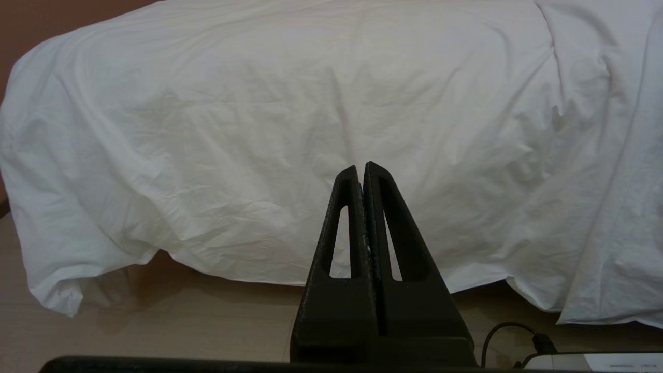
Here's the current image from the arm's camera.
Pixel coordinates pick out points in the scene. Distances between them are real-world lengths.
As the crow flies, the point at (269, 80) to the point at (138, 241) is 38.4 centimetres.
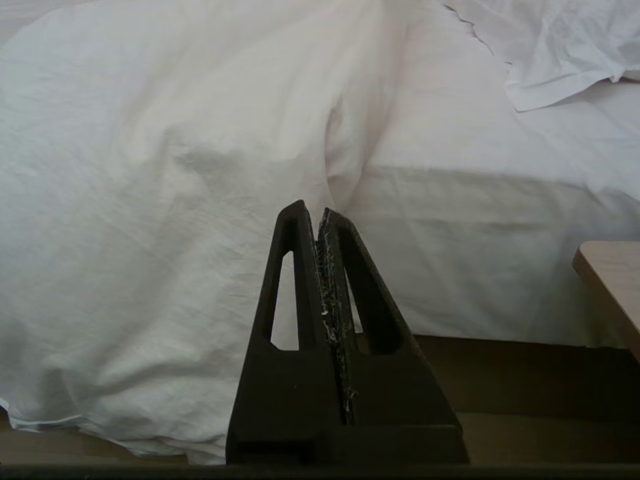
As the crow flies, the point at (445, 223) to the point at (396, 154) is 8.9 centimetres.
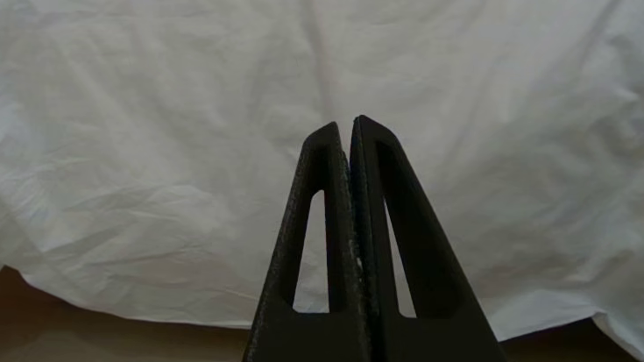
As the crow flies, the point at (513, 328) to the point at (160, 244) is 37.5 centimetres.
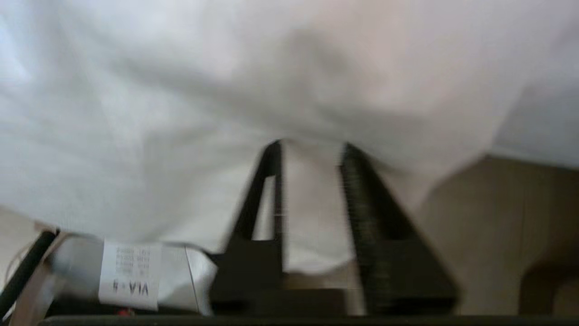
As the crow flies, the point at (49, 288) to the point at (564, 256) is 97.9 centimetres.
